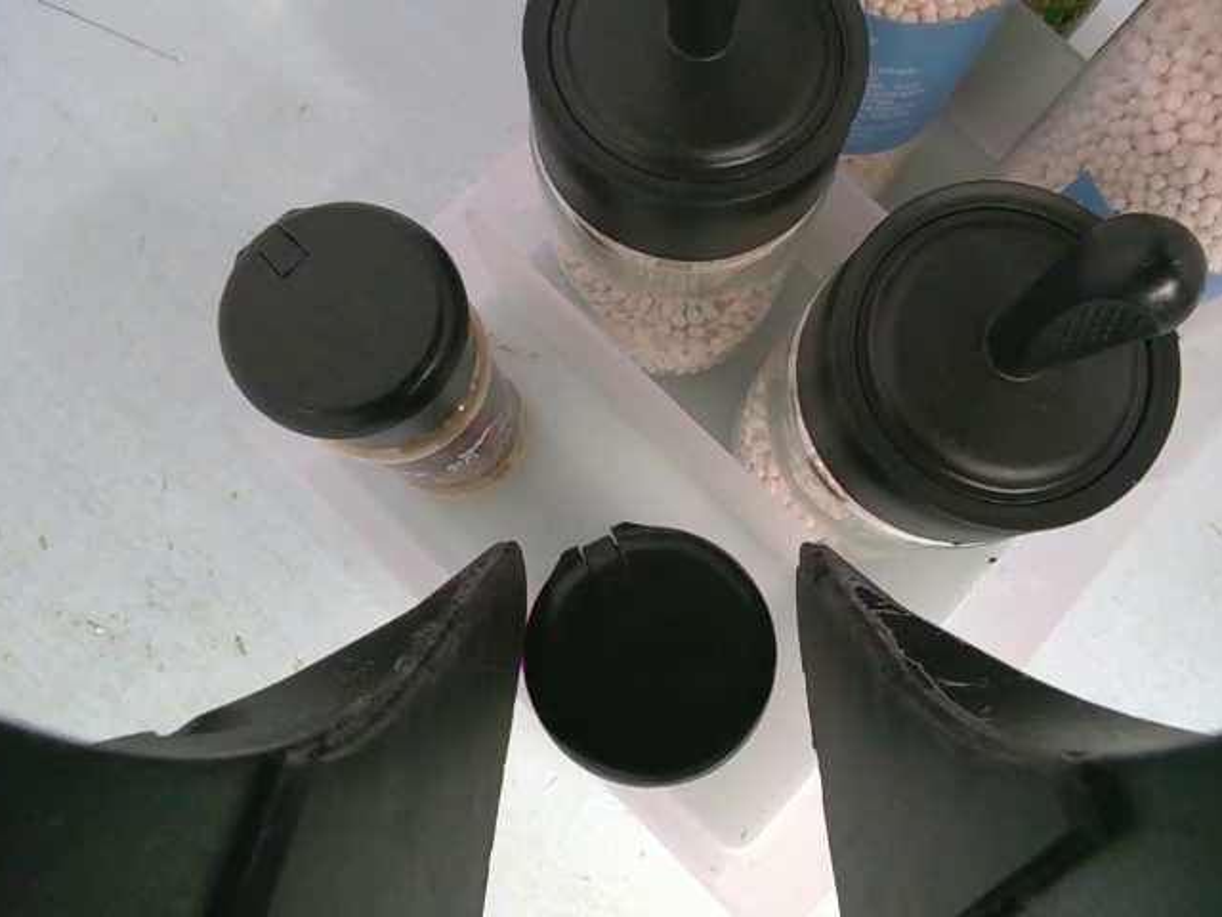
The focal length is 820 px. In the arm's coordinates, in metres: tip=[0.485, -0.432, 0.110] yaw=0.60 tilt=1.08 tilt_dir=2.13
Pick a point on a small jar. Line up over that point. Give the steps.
Small jar: pixel (352, 329)
Going straight down, the gripper lands at: (659, 559)
Error right in the picture ≈ -0.051 m
Error up in the picture ≈ 0.036 m
Picture right, in the arm's axes = (cos(yaw), sin(yaw)) = (cos(0.60), sin(0.60)) = (0.825, 0.565)
Picture up, in the arm's axes = (-sin(yaw), cos(yaw)) = (-0.565, 0.825)
Move = error right × picture right + error up × picture up = -0.051 × (0.825, 0.565) + 0.036 × (-0.565, 0.825) = (-0.062, 0.001) m
New position = tip + move = (0.485, -0.432) + (-0.062, 0.001) = (0.423, -0.431) m
Distance to move = √((-0.062)² + 0.001²) = 0.062 m
Already lined up (within 0.02 m)? 0.062 ≥ 0.02, so no
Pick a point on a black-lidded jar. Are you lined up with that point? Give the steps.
Black-lidded jar: pixel (959, 411)
Going straight down, the gripper lands at: (659, 559)
Error right in the picture ≈ 0.048 m
Error up in the picture ≈ 0.023 m
Picture right, in the arm's axes = (cos(yaw), sin(yaw)) = (cos(0.60), sin(0.60)) = (0.825, 0.565)
Picture up, in the arm's axes = (-sin(yaw), cos(yaw)) = (-0.565, 0.825)
Move = error right × picture right + error up × picture up = 0.048 × (0.825, 0.565) + 0.023 × (-0.565, 0.825) = (0.027, 0.046) m
New position = tip + move = (0.485, -0.432) + (0.027, 0.046) = (0.512, -0.386) m
Distance to move = √(0.027² + 0.046²) = 0.053 m
Lined up (within 0.02 m)? 0.053 ≥ 0.02, so no
